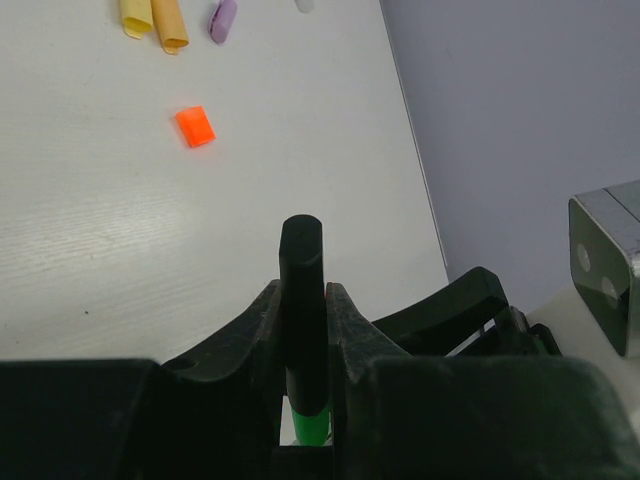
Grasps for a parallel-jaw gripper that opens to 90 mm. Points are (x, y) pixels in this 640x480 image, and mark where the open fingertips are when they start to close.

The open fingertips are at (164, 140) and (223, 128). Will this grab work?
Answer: Yes

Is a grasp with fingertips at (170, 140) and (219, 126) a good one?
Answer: Yes

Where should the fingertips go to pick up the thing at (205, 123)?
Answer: [[163, 140], [223, 125]]

